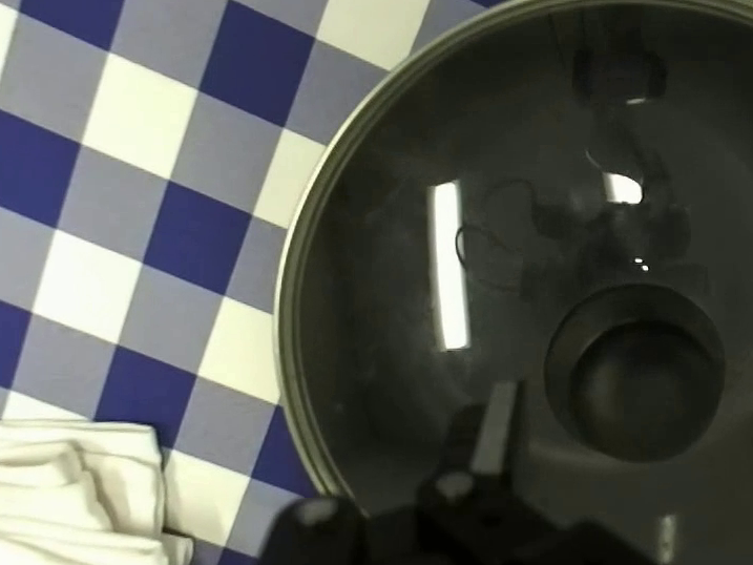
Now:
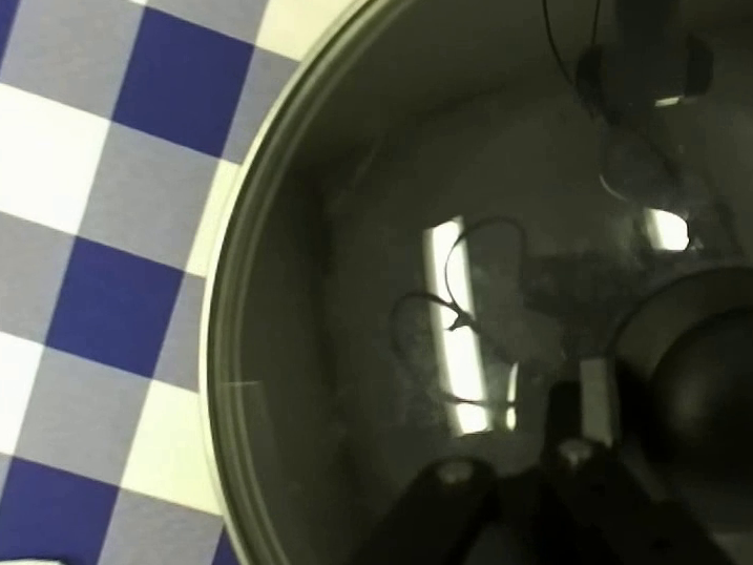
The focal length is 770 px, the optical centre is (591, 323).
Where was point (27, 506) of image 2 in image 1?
[127, 383]
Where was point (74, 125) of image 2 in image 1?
[169, 91]
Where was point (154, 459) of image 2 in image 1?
[225, 357]
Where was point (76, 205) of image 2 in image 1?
[169, 155]
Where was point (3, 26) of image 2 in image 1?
[115, 7]
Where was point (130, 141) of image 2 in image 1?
[213, 108]
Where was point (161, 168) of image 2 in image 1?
[236, 131]
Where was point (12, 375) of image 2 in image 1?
[116, 284]
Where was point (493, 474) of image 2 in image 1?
on the gripper
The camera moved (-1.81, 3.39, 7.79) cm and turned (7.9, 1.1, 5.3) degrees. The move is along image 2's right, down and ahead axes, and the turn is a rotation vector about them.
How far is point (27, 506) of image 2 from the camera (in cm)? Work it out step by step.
Match in image 1: (127, 383)
Lens distortion: small
Corrected for the turn = (127, 383) rotated by (-7.9, -1.1, -5.3) degrees = (108, 538)
Shift in x = 108 - 27 = 81 px
Pixels from centre = 108 - 591 = -483 px
Depth = (focal length * move right - pixels from centre * move ahead) / shift = (770 * (-1.81) - (-483) * 7.79) / 81 = (-1393.7 - (-3762.57)) / 81 = 2368.87 / 81 = 29.2 cm
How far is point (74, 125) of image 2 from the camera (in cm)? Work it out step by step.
Match in image 1: (169, 91)
Lens distortion: small
Corrected for the turn = (169, 91) rotated by (-7.9, -1.1, -5.3) degrees = (147, 240)
Shift in y = 240 - 125 = 115 px
Pixels from centre = 240 - 323 = -83 px
Depth = (focal length * move down - pixels from centre * move ahead) / shift = (770 * 3.39 - (-83) * 7.79) / 115 = (2610.3 - (-646.57)) / 115 = 3256.87 / 115 = 28.3 cm
